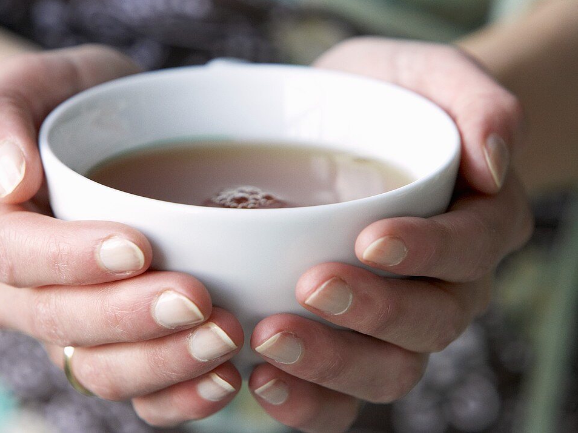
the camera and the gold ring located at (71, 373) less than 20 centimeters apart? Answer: No.
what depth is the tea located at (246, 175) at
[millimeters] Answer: 281 millimeters.
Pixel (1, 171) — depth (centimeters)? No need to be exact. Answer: 25 centimeters.
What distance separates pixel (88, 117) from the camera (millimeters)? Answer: 272 millimeters.
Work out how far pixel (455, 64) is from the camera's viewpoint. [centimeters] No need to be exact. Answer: 30 centimeters.
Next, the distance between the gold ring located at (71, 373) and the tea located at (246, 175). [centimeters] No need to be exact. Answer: 7 centimeters.
